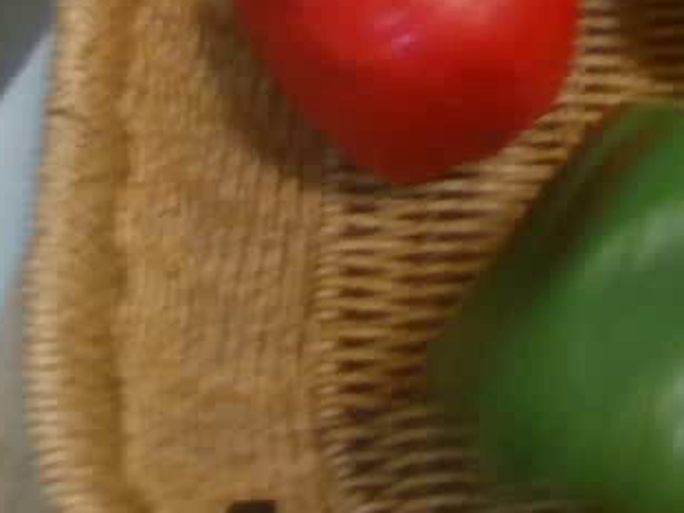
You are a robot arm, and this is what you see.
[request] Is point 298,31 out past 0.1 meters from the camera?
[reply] yep
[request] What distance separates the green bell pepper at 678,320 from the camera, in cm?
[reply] The depth is 23.4 centimeters.
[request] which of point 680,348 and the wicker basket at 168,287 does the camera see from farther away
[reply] That's the wicker basket at 168,287.
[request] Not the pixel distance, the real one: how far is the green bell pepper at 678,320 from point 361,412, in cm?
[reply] The distance is about 8.4 centimeters.
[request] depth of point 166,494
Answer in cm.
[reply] About 27.1 centimeters.
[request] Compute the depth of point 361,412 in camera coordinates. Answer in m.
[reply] Roughly 0.294 meters.
